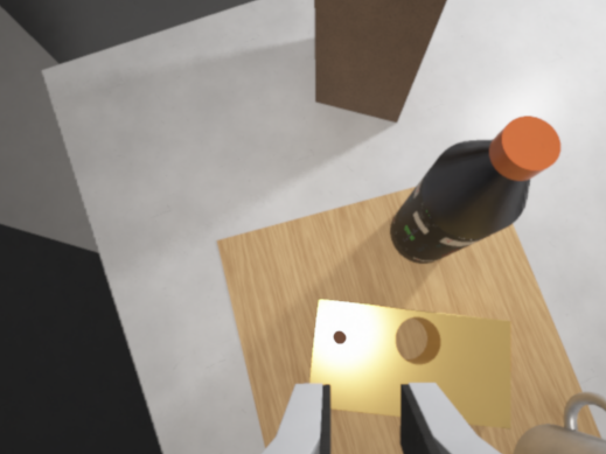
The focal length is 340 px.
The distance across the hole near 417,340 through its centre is 4.0 cm.
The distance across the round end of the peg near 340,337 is 1.1 cm.
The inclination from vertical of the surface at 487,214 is 28°.
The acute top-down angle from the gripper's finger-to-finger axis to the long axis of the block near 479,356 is 7°.
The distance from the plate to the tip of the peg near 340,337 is 1.2 cm.
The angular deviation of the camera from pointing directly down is 15°.
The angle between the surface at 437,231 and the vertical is 0°.
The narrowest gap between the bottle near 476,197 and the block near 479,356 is 4.8 cm.
